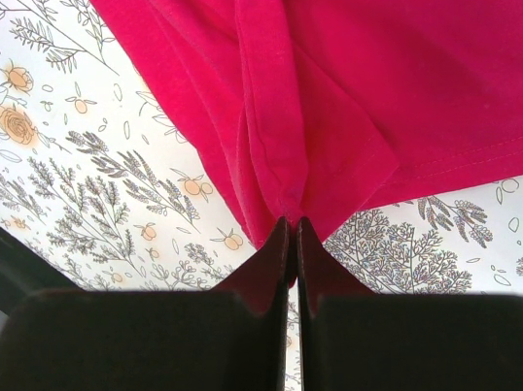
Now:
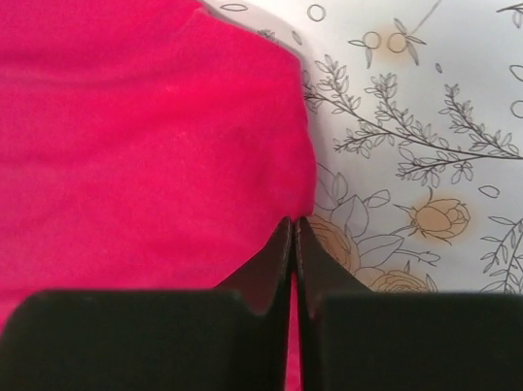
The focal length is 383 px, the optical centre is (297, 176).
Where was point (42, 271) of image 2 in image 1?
out of view
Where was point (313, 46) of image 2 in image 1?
out of view
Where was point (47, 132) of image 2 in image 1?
out of view
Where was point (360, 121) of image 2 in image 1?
out of view
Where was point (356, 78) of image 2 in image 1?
out of view
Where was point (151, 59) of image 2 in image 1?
out of view
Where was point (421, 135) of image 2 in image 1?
out of view
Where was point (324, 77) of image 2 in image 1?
out of view
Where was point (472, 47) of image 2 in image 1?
out of view
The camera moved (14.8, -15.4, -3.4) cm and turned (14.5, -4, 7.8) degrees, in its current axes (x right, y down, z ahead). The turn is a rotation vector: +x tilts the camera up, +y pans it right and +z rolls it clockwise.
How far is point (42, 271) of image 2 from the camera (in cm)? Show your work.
Match in image 1: out of view, so can't triangulate
Depth by eye ≈ 20.6 cm
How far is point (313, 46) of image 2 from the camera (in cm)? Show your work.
Match in image 1: out of view, so can't triangulate
Depth by eye ≈ 14.3 cm
